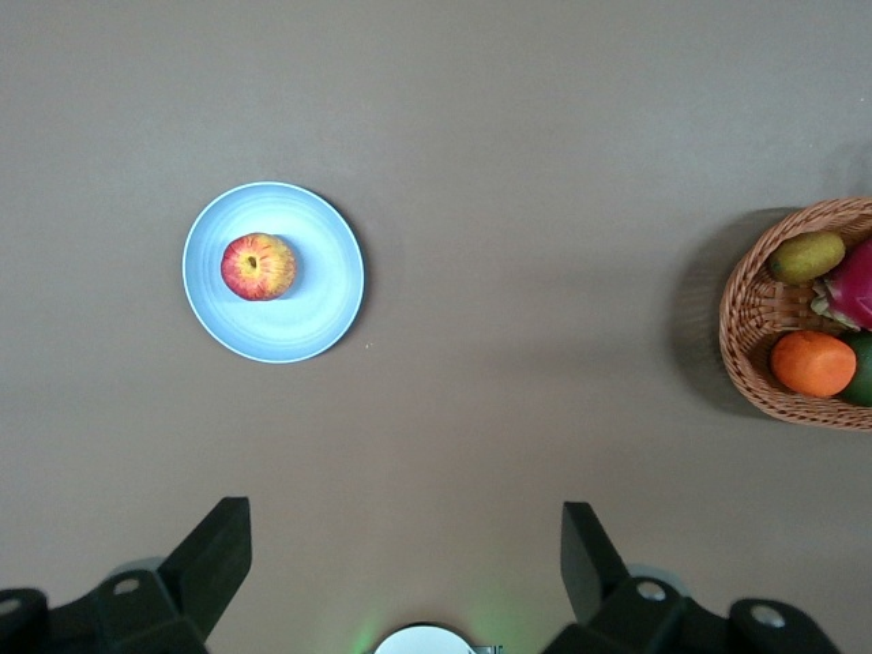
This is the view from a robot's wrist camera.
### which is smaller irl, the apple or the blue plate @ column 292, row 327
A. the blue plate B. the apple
B

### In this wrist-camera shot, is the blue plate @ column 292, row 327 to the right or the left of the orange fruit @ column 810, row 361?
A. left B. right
A

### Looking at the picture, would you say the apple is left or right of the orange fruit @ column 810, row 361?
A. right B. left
B

